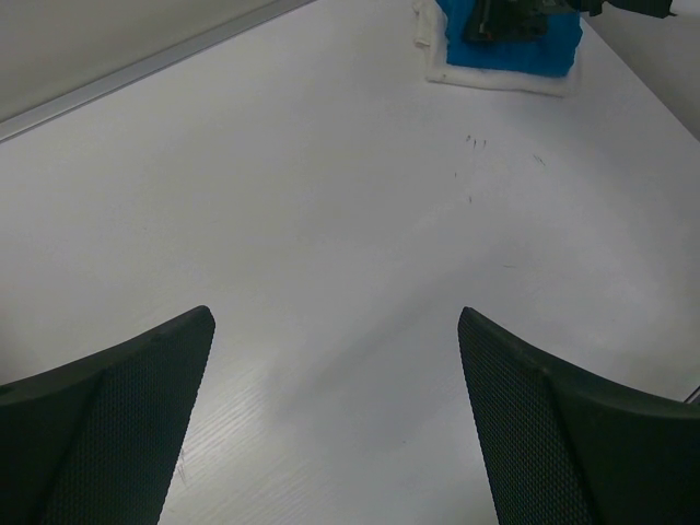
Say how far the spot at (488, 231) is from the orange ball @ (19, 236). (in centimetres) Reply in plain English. This image doesn't seem to have an orange ball in it.
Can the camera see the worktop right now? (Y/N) Y
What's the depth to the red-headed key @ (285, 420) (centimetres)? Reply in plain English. This image doesn't seem to have a red-headed key in it.
